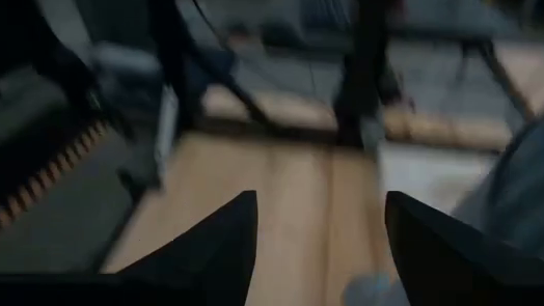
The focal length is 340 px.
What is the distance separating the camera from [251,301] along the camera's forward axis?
482 millimetres

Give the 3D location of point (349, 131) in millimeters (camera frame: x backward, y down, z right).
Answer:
(-711, -47, 167)

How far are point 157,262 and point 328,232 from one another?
1.748 ft

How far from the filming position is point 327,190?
64.2cm

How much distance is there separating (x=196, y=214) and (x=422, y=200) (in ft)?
1.292

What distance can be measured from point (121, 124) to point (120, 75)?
677mm

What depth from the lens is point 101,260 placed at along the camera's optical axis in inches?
20.85

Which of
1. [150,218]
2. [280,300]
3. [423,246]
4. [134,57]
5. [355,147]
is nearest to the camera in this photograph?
[423,246]

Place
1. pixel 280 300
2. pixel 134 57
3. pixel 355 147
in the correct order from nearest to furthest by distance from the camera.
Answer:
pixel 280 300 < pixel 355 147 < pixel 134 57

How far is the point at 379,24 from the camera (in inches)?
19.30

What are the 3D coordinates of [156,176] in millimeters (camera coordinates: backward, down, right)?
(-660, 46, -224)

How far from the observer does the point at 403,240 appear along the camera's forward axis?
0.090 m

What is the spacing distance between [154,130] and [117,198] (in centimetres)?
19.5

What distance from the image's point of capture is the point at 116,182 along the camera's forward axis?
0.655 meters

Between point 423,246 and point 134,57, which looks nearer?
point 423,246

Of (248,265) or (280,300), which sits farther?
(280,300)

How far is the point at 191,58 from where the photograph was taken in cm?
65.2

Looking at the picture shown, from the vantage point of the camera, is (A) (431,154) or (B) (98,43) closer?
(A) (431,154)

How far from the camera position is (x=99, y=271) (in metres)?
0.518

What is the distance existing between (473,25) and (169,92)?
0.854 meters

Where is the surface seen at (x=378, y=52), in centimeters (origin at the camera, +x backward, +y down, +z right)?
(-54.1, -16.7, 17.6)

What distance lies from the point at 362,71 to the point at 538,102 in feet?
1.828

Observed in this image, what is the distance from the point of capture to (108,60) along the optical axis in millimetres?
1339
